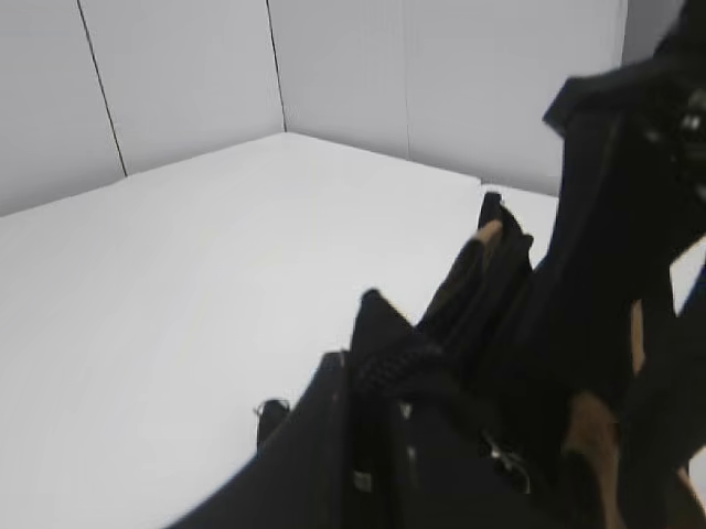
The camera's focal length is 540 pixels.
Input: am i right that pixel (214, 40) is further from camera than pixel (576, 25)
[a] No [b] Yes
Output: [b]
Input: From the camera's point of view, is pixel (257, 32) more than 60 cm away?
[a] Yes [b] No
Output: [a]
Input: Find the depth of pixel (218, 43).
[a] 97 cm [b] 162 cm
Output: [a]
Input: What's the z-distance of pixel (115, 74) from the camera?
[a] 42 cm [b] 21 cm [c] 87 cm
Output: [c]
